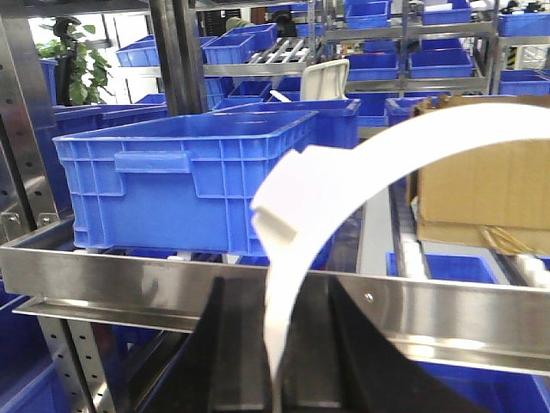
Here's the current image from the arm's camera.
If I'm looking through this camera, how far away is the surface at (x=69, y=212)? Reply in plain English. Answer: Close to 699mm.
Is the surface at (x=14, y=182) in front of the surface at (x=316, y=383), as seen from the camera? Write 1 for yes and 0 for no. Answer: 0
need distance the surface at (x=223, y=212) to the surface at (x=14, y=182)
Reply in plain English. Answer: Looks like 352mm.
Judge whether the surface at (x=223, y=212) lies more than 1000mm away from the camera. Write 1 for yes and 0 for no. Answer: 0
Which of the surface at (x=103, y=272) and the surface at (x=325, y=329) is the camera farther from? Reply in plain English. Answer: I'd go with the surface at (x=103, y=272).
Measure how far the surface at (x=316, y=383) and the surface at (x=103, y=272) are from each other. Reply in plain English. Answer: I get 579mm.
